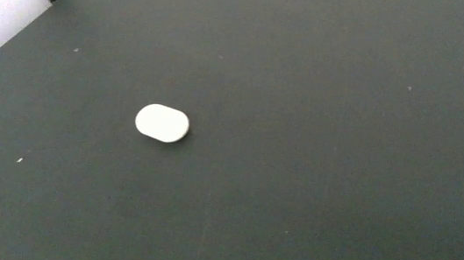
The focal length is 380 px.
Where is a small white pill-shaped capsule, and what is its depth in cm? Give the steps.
Position in the image: (162, 122)
Edge pixels: (156, 139), (167, 107)
Span in pixels = √((167 - 156)² + (139 - 107)²) = 34 px
Physical span ≈ 3.8 cm
Depth = focal length × physical span / span in pixels = 380 × 3.8 / 34 = 42.5 cm
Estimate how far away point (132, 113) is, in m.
0.473
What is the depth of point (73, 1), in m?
0.782
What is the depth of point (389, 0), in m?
0.548
